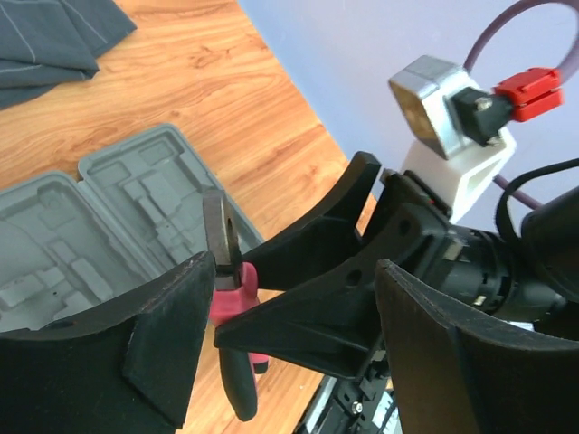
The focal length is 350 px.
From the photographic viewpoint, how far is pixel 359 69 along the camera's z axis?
0.612m

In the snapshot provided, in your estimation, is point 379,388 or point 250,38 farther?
point 250,38

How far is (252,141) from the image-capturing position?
19.96 inches

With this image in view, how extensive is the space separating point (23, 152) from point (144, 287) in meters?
0.299

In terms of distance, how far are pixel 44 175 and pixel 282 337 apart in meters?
0.253

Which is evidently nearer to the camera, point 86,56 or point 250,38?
point 86,56

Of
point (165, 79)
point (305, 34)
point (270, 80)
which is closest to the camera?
point (165, 79)

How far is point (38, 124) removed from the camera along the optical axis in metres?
0.328

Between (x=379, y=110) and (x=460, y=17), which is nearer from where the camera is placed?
(x=460, y=17)

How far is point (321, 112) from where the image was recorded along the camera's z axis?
27.07 inches

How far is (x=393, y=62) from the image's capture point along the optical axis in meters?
0.579

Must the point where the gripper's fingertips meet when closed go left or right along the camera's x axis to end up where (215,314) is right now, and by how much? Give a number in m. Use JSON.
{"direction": "left", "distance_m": 0.040}

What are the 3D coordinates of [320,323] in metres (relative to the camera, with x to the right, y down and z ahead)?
(0.013, 0.053, 0.181)

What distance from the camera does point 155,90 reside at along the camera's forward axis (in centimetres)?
42.8

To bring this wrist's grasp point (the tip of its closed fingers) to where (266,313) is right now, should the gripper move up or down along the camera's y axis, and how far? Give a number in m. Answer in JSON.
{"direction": "down", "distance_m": 0.028}

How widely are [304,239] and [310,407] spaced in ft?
0.946

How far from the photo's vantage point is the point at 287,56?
0.665 metres

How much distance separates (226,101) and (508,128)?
17.00 inches

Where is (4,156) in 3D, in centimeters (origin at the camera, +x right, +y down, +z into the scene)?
(-25.1, -5.5, 30.2)

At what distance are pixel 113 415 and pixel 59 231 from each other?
286mm

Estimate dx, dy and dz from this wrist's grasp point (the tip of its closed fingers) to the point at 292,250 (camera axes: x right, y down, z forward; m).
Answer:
(-0.001, 0.000, 0.071)

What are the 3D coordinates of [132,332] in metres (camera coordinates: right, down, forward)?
(-0.036, 0.025, 0.077)

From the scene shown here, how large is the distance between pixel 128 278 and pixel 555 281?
32.4 cm

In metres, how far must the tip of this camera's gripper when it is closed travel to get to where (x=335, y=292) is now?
0.031

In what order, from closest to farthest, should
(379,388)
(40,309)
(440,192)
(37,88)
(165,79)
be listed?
(440,192), (40,309), (37,88), (165,79), (379,388)

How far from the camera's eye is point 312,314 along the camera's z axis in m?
0.177

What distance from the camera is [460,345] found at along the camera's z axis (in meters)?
0.072
